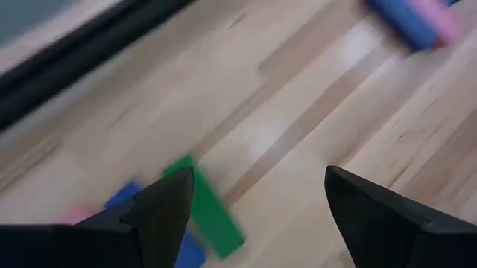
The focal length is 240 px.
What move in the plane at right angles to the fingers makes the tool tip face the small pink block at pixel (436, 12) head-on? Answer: Right: 16.6cm and up: 8.7cm.
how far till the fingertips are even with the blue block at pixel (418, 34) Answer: 13.6cm.
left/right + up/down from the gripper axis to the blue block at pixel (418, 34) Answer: Right: 14.9cm and up: 6.8cm.
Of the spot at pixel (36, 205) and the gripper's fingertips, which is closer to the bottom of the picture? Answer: The spot at pixel (36, 205).
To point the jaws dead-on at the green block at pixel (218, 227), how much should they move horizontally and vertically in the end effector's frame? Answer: Left: 2.5cm and down: 5.9cm.
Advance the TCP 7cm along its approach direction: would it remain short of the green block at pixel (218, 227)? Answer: No.
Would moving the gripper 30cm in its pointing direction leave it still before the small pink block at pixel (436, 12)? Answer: No.
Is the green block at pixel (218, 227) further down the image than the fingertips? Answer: Yes.
